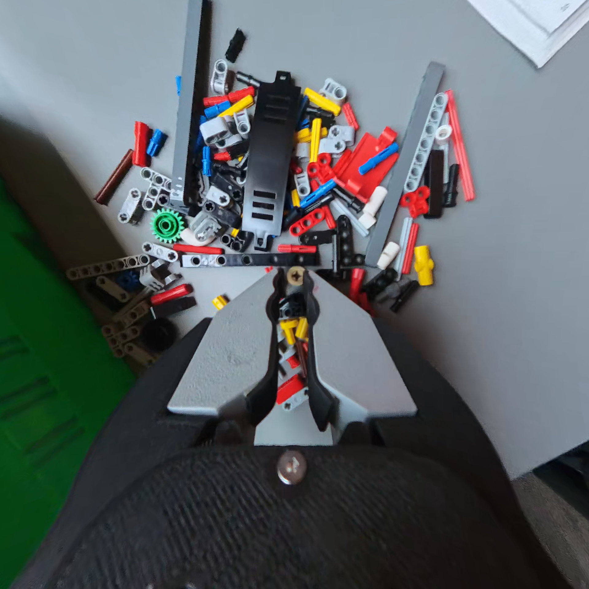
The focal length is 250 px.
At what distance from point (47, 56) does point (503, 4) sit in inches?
10.52

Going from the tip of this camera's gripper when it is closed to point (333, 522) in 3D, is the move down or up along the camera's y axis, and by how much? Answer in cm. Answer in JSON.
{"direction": "down", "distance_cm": 5.4}

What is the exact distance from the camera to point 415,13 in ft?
0.464

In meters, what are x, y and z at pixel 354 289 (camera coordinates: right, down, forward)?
(0.038, -0.003, 0.154)

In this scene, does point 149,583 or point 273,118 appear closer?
point 149,583

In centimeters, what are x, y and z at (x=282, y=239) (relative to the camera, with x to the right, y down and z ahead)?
(-0.8, -3.6, 15.9)

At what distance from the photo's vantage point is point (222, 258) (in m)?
0.157

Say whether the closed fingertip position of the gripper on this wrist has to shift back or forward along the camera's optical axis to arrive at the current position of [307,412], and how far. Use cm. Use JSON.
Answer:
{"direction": "forward", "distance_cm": 2.0}

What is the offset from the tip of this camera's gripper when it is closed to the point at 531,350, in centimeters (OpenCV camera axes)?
(15.5, 5.2, 0.9)

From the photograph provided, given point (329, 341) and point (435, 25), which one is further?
point (435, 25)

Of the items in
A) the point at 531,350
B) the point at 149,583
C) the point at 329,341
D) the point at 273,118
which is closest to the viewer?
the point at 149,583

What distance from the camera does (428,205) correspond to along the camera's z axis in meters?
0.147

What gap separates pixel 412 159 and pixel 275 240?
3.68 inches

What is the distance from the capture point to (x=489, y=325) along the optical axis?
16.1 cm

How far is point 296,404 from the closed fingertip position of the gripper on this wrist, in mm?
88

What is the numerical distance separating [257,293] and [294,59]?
0.476 ft

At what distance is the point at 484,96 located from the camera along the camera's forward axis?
0.145 meters

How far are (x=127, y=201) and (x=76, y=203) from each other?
0.136 feet

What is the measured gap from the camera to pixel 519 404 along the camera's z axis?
16.6 centimetres

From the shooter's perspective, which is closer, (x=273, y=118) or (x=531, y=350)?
(x=273, y=118)

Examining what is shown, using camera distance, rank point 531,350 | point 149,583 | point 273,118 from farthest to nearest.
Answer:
1. point 531,350
2. point 273,118
3. point 149,583

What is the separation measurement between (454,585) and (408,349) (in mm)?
53

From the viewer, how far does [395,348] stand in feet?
0.269

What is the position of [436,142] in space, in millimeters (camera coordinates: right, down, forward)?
(83, -89, 144)

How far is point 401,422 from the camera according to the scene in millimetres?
62

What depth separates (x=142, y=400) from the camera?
6.6 centimetres

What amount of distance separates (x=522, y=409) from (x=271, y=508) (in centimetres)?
20.3
